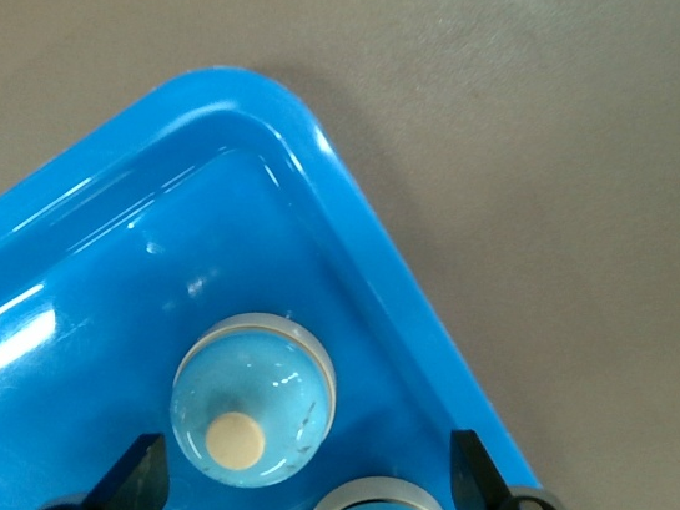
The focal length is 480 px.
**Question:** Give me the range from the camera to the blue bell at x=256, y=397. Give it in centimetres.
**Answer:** Approximately 16.4cm

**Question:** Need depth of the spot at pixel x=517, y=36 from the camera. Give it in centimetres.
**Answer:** Approximately 18.0cm

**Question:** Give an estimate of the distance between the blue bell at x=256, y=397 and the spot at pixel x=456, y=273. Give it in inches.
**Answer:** Approximately 3.6in

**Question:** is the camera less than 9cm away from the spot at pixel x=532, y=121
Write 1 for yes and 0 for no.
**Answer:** 0

